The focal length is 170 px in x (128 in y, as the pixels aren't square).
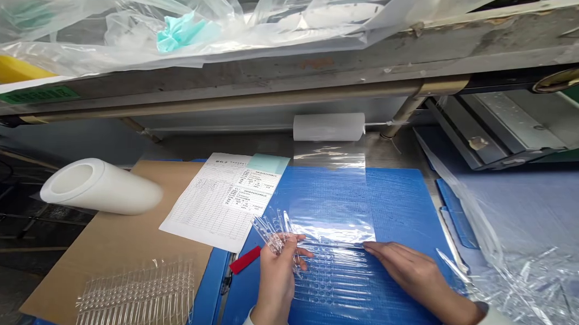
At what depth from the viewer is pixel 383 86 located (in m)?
0.186

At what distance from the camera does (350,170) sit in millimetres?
419

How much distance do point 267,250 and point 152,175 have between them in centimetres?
45.1

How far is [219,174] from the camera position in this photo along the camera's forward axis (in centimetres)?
44.0

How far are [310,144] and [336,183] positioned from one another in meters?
0.154

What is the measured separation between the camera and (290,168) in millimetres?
443

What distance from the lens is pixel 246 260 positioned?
301 millimetres

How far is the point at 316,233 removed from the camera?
33.2 cm

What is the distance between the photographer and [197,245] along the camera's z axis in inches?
12.88

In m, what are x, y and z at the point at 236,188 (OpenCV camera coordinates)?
(-0.130, 0.084, 0.407)

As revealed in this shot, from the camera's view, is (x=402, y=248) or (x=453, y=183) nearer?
(x=402, y=248)

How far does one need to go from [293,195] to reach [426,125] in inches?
17.02

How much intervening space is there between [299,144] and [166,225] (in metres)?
0.421

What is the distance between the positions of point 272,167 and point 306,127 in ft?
0.503

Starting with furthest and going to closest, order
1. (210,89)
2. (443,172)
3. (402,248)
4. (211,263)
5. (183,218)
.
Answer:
(443,172)
(183,218)
(211,263)
(402,248)
(210,89)

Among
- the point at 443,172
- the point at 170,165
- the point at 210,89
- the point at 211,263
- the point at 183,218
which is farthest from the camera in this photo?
the point at 170,165

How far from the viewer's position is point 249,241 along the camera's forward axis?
328 mm

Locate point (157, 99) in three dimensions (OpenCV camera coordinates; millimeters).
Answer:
(-160, -102, 196)

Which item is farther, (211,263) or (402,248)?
(211,263)

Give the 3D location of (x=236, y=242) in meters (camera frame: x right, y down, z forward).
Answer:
(-0.108, 0.218, 0.327)

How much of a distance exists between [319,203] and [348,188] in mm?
79

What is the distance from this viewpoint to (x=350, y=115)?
43.4 centimetres
